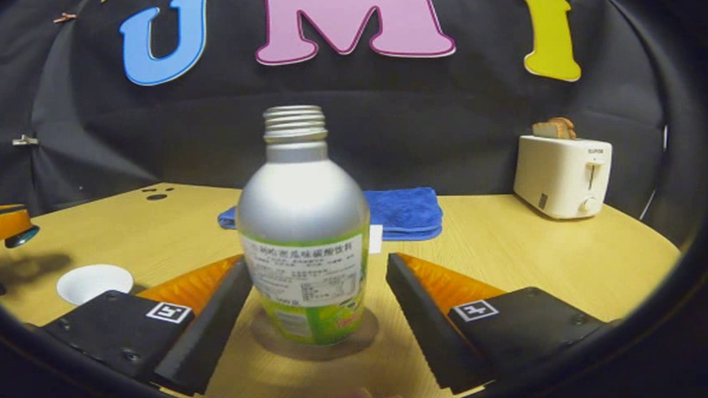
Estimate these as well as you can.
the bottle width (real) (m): 0.062
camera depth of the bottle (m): 0.100
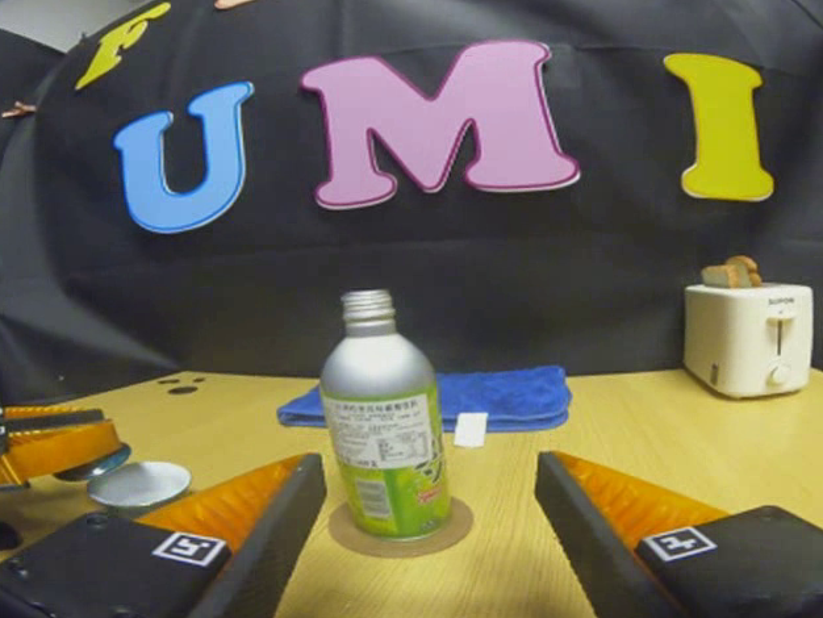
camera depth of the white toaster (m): 0.346
